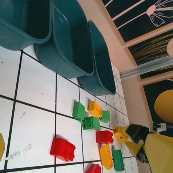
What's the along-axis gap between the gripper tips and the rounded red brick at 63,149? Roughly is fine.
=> Roughly 12 centimeters
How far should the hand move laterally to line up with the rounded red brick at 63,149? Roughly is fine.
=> Left 2 centimeters
